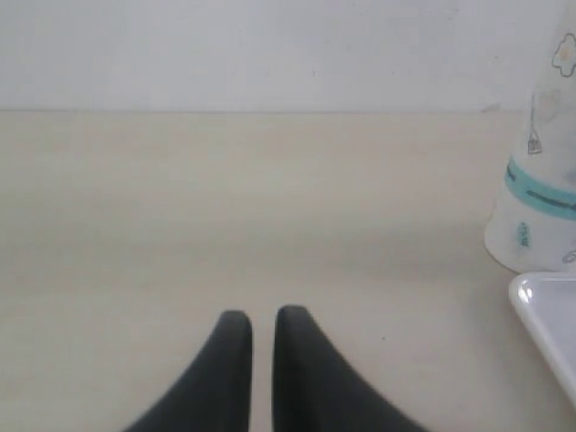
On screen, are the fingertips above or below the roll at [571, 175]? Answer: Below.
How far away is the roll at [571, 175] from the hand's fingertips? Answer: 0.337 m.
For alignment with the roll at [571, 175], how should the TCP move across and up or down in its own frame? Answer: 0.198 m right; 0.036 m down.
